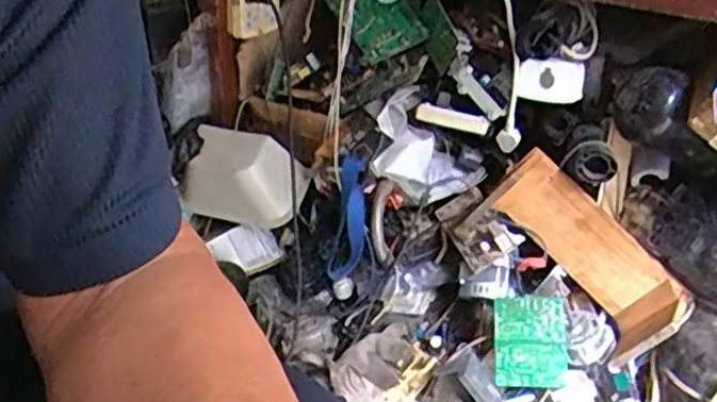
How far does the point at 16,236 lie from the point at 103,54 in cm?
8.5

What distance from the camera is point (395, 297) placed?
3.637 feet

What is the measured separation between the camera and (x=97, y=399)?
0.917ft

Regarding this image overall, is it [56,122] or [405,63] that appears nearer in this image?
[56,122]

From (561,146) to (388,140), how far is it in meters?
0.26

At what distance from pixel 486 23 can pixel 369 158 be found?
10.25 inches

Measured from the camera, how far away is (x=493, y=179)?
1164 millimetres

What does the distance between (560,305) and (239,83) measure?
23.60 inches

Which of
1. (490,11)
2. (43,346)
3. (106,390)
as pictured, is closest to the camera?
(106,390)

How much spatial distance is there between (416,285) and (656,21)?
1.670ft

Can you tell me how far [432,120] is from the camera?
40.29 inches

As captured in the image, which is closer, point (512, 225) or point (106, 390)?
point (106, 390)

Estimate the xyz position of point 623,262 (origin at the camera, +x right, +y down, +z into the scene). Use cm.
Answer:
(37.8, 8.7, 102.1)

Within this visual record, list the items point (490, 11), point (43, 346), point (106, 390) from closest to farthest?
point (106, 390) < point (43, 346) < point (490, 11)

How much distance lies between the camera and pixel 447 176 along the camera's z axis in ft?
3.68

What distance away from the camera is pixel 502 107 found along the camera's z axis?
39.56 inches

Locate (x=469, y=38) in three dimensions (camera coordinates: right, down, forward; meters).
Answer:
(0.164, -0.240, 1.052)

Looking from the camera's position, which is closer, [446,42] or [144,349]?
[144,349]

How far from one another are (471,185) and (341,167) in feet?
0.74

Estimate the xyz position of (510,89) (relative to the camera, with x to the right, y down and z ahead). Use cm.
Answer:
(21.4, -15.7, 100.4)

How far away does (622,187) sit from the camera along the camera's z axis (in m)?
1.05

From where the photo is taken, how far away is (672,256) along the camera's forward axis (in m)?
0.98

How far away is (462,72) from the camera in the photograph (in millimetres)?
1011
